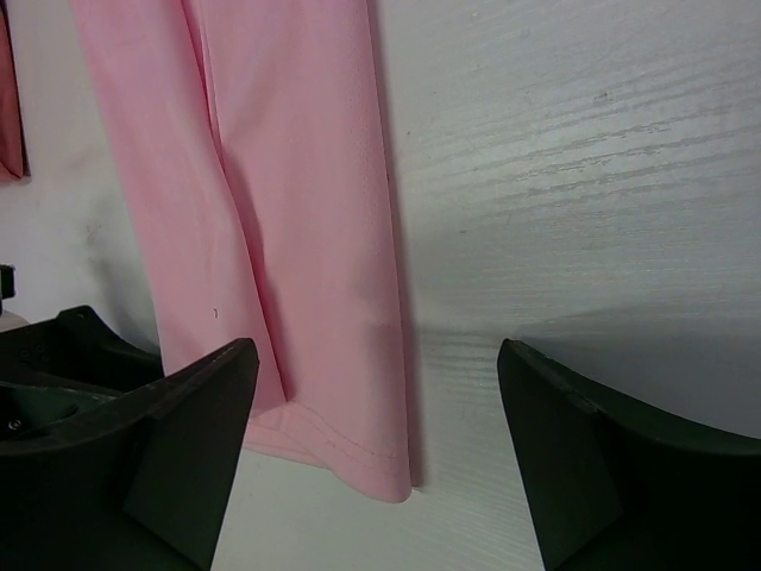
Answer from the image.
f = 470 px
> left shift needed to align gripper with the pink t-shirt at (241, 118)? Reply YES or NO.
YES
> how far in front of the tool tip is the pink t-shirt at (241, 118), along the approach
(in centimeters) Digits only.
10.9
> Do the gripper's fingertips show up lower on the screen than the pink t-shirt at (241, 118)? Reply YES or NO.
YES
